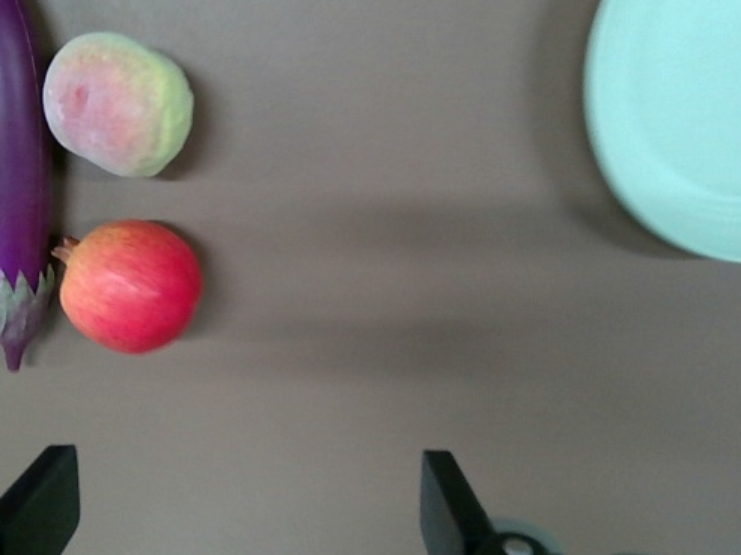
vertical distance from gripper axis to the green plate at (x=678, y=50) (end-effector frame)? (in metres) Reply in plain English.
Answer:
Looking through the wrist camera, the vertical separation between the gripper's forward line and the green plate is 0.152 m up.
In the left-right direction, how far is the green plate from the fingers? (in metres) Reply in plain English.
Answer:
The left/right gap between the gripper fingers and the green plate measures 0.229 m right.
How deep is the green plate relative to the fingertips, in the gripper's pointing direction? (in metres) Reply in plain English.
Answer:
The fingertips would draw even with the green plate after a forward move of 0.177 m.
